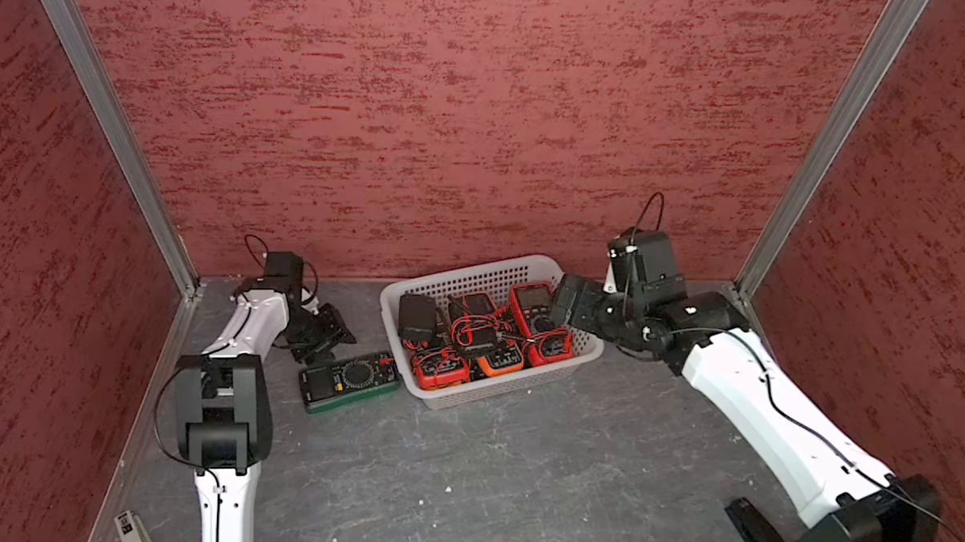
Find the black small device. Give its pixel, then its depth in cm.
(415, 316), 106.1 cm
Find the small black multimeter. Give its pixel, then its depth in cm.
(474, 321), 96.9 cm
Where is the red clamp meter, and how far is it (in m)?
(549, 338), 1.017 m
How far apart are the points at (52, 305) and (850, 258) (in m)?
1.24
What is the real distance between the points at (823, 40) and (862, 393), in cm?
55.0
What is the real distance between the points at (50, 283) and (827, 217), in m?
1.26
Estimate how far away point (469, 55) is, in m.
0.89
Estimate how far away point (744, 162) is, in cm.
105.1
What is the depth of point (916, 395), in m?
0.83
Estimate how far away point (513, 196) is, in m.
1.10
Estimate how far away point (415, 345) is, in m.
1.01
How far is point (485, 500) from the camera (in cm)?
93.3
